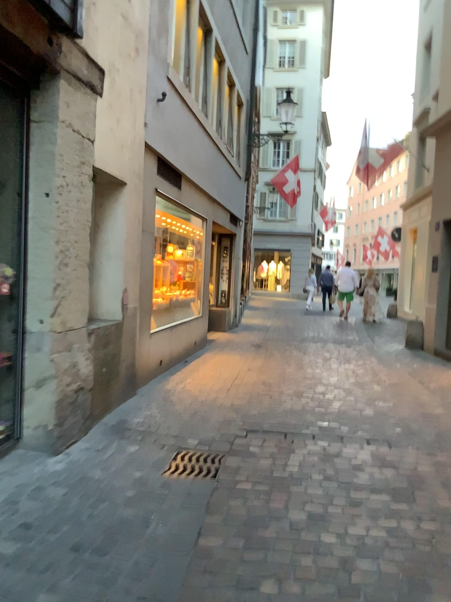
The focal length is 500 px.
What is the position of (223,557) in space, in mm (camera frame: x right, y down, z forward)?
(-7, 1231, 2357)

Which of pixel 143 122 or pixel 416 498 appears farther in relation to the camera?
pixel 143 122

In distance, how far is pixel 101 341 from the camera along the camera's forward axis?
4.16 metres

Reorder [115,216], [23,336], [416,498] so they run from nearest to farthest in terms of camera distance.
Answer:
1. [416,498]
2. [23,336]
3. [115,216]

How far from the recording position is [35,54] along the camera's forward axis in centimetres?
301

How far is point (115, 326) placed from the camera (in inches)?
179

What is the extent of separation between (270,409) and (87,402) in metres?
1.92

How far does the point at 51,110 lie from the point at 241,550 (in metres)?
2.87

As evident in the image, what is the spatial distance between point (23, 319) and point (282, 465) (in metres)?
2.07

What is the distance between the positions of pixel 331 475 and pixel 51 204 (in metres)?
2.61

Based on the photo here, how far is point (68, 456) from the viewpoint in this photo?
11.2 feet

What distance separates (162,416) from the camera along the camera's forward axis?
4551mm

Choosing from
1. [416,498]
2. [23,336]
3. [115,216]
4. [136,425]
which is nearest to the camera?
[416,498]

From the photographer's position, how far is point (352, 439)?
4.15 m

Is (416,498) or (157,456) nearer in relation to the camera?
(416,498)

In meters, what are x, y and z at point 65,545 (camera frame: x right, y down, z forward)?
(-0.74, 1.17, 2.35)

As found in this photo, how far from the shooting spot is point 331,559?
2.36 meters

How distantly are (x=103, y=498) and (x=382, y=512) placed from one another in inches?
62.9

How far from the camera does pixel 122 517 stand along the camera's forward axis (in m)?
2.67

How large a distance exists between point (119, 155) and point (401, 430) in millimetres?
3493

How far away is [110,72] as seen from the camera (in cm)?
412

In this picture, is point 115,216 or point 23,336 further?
point 115,216

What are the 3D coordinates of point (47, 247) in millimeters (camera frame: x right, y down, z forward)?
(-1191, -318, 3371)
